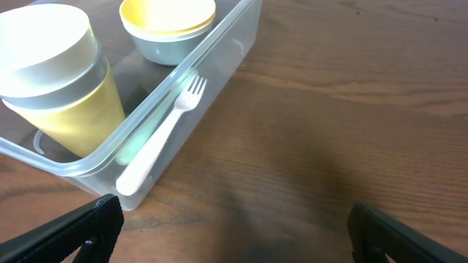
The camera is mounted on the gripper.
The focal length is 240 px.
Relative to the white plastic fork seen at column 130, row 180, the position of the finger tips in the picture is lower.
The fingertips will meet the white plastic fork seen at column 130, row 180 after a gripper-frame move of 67 millimeters left, 23 millimeters down and 56 millimeters forward.
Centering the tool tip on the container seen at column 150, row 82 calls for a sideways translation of 108 millimeters left.
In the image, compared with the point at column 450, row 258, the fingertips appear higher.
